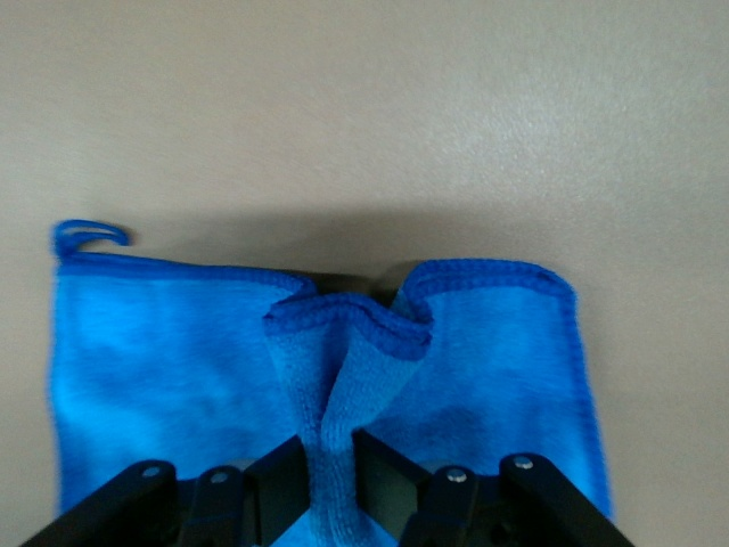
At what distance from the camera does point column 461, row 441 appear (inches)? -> 6.0 inches
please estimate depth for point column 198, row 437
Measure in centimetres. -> 16.7 centimetres
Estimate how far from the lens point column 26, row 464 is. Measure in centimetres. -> 20.0 centimetres
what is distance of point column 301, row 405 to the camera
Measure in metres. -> 0.136 metres
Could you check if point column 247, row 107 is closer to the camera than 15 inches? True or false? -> true
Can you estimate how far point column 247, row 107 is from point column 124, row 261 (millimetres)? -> 75 millimetres
